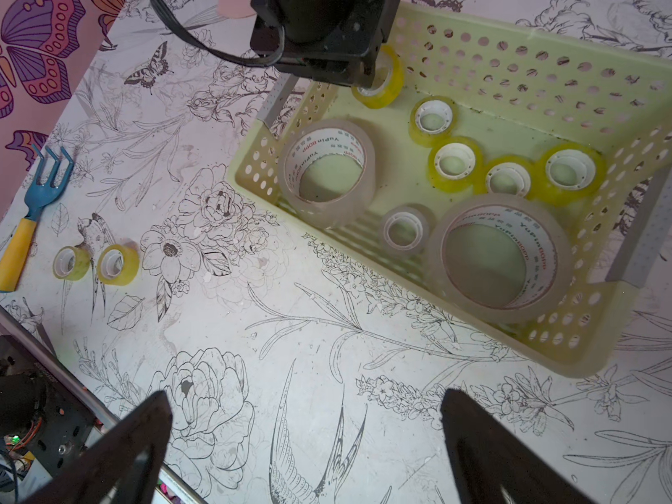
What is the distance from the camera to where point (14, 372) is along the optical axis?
326 mm

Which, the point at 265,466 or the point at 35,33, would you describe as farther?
the point at 35,33

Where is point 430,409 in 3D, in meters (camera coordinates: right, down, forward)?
(0.082, 0.130, 0.263)

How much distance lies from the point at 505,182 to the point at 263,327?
27.6 cm

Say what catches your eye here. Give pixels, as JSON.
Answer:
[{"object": "small yellow tape roll", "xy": [380, 92]}]

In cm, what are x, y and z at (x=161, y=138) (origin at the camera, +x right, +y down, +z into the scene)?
(-24.8, -15.1, 37.6)

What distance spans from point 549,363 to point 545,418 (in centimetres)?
9.9

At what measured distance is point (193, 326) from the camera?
1.030 feet

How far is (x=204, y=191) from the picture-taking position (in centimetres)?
34.7

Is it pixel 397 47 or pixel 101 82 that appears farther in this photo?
pixel 101 82

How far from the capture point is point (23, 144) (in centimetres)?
44.3

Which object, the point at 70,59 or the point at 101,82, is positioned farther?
the point at 70,59

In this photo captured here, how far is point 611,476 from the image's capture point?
238 mm

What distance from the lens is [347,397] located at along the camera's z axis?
0.903 feet

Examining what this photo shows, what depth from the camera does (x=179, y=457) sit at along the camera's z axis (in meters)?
0.287

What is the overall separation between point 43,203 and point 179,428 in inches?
14.76

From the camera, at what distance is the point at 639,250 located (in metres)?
0.189

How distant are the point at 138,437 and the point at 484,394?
0.878 feet
